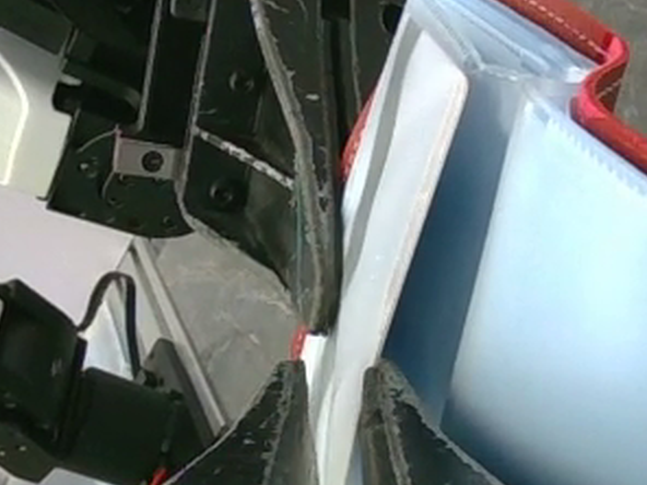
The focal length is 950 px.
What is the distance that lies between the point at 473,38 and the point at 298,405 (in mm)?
70

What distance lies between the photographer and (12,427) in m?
0.501

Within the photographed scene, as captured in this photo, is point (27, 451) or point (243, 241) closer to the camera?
point (243, 241)

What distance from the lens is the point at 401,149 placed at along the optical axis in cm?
16.8

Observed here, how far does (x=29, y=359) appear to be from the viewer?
1.681ft

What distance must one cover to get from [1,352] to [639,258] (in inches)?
17.47

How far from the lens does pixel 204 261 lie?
0.682m

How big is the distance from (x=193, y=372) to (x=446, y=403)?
48.5cm

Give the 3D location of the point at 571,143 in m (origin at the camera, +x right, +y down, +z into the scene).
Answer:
(0.033, -0.013, 0.125)

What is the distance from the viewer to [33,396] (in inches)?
19.83

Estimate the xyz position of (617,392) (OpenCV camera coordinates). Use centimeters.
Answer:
(3.6, 1.8, 11.4)

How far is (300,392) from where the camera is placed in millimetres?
128

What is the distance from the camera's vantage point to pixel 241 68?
0.245 meters

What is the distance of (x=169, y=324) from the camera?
2.272 feet

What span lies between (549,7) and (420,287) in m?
0.051

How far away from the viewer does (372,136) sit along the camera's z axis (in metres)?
0.184

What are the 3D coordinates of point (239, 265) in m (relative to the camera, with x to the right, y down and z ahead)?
(-0.055, 0.016, 0.621)

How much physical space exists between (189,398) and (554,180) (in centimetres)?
48.2

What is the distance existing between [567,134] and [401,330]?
0.050 meters
